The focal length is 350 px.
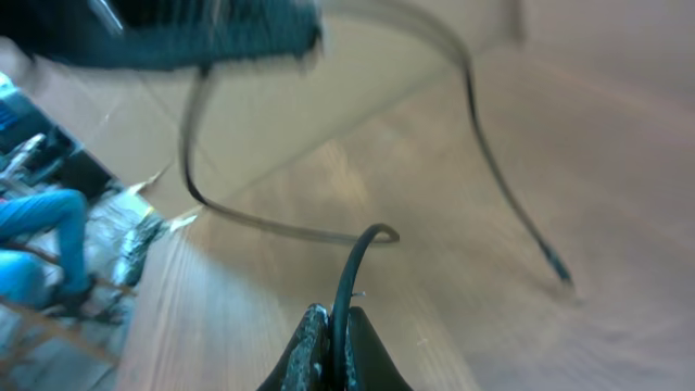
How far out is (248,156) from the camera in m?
0.678

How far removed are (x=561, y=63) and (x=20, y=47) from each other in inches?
25.24

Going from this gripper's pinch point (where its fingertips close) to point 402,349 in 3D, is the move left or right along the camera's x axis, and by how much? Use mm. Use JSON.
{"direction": "right", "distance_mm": 57}

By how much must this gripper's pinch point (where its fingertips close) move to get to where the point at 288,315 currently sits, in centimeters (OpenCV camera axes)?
(-6.8, 11.4, 33.6)

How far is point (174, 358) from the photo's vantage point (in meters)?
0.459

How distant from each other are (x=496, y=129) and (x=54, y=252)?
2.049 metres

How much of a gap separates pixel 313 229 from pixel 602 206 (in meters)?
0.352

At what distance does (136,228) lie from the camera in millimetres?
3014

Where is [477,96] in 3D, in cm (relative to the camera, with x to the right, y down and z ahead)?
(22.0, -16.2, 58.1)

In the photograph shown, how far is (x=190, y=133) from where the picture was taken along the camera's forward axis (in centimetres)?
62.1

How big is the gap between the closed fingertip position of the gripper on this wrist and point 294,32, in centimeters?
9.3

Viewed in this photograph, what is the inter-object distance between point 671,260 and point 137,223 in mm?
3466

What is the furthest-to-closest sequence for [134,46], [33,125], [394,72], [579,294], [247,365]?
[33,125] → [394,72] → [247,365] → [579,294] → [134,46]

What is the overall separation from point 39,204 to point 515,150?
198.3 centimetres

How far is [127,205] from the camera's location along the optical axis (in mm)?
3195

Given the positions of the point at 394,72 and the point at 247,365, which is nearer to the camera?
the point at 247,365

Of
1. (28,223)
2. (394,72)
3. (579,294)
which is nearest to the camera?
(579,294)

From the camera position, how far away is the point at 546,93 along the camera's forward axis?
0.512 metres

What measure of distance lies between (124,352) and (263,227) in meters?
0.267

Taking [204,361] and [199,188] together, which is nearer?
[204,361]

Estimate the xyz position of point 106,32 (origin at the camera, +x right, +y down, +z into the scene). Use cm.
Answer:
(-7.5, -5.1, 11.1)

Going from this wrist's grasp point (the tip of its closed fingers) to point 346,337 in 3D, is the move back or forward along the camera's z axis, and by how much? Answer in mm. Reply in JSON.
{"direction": "back", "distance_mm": 20}

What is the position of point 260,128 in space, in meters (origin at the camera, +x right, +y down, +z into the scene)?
(-0.156, -0.121, 0.653)

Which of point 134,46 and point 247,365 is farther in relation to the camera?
point 247,365

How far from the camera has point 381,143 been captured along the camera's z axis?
60.1cm

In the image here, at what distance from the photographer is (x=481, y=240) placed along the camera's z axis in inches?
15.29

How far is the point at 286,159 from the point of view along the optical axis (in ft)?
2.301
